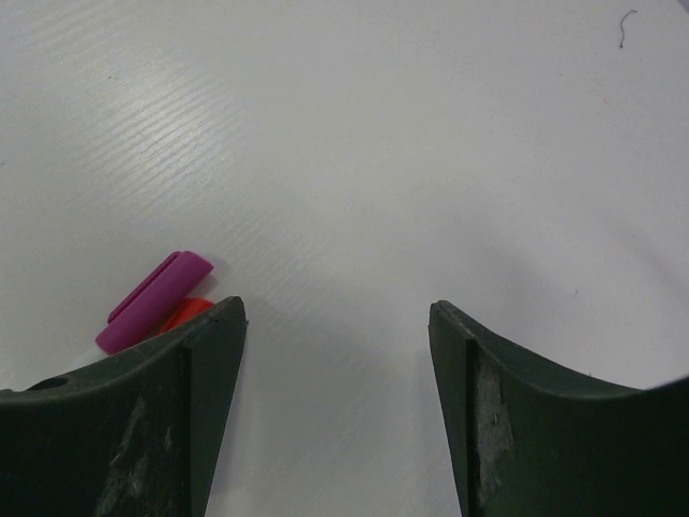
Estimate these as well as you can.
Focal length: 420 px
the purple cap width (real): 14 mm
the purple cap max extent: 40 mm
